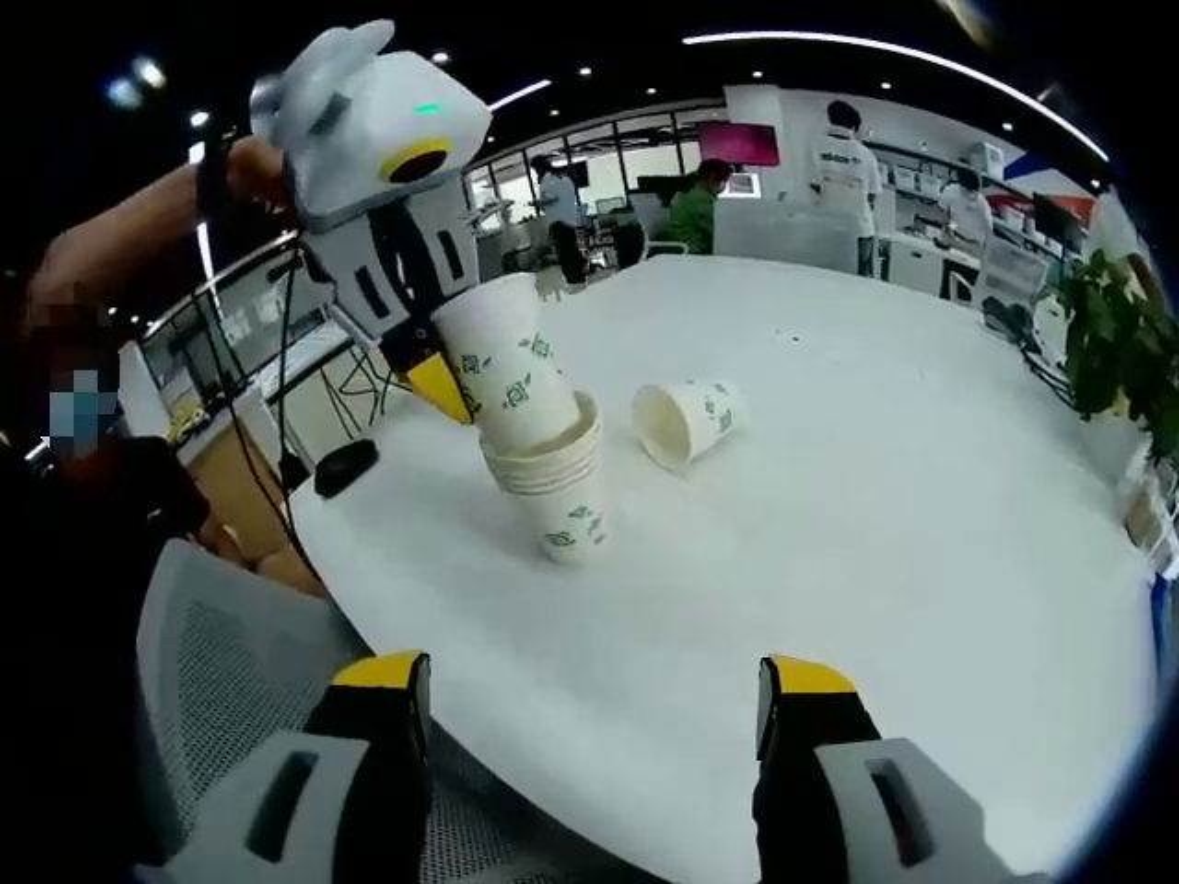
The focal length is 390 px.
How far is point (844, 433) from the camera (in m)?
0.324
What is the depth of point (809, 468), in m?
0.299
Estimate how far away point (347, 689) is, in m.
0.069
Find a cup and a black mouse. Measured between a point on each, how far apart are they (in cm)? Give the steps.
Cup: at (682, 418), depth ≈ 29.8 cm
Black mouse: at (350, 461), depth ≈ 41.7 cm
Difference in the image plane ≈ 37.2 cm
Depth difference = 41.7 - 29.8 = 11.9 cm
Total distance = sqrt(difference in the image plane^2 + depth difference^2) = sqrt(37.2^2 + 11.9^2) = 39.1 cm
